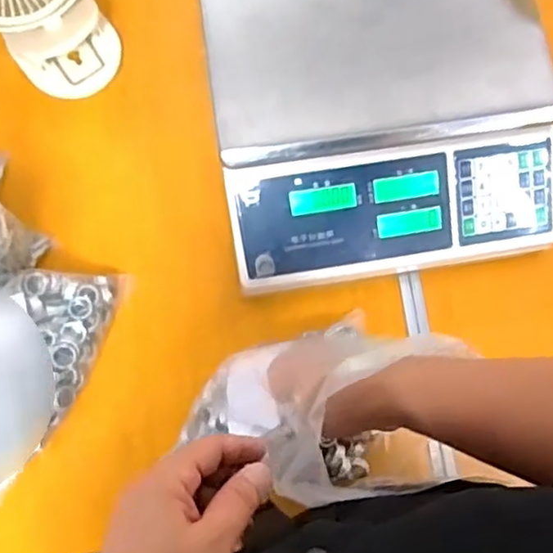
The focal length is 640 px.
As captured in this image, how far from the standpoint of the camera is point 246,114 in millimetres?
532

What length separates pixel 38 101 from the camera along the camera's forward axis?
65.7 cm

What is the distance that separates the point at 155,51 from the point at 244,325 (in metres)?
0.297

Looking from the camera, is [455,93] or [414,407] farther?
[455,93]

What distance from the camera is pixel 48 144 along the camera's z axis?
641 millimetres

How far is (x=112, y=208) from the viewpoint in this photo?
2.038ft

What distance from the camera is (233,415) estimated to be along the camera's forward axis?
1.733 ft

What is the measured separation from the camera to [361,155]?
1.765 feet

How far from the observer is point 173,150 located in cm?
62.6

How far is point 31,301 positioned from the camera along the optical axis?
1.821 ft

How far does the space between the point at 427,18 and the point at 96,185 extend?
0.339 meters

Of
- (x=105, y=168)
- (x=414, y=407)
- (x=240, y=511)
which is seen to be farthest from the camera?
(x=105, y=168)

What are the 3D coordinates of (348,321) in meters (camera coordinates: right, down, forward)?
(0.065, 0.041, 0.577)

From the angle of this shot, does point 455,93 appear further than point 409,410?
Yes

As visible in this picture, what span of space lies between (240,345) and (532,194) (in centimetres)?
29.2

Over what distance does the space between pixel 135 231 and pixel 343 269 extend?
20.1cm

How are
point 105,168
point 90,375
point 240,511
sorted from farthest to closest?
point 105,168, point 90,375, point 240,511

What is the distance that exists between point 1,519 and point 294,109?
1.380ft

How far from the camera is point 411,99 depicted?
20.66 inches

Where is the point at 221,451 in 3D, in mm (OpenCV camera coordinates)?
(-29, 93, 343)

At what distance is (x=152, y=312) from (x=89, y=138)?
186mm

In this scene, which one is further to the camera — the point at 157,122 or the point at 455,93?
the point at 157,122

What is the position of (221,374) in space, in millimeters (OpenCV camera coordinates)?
(-46, 83, 546)
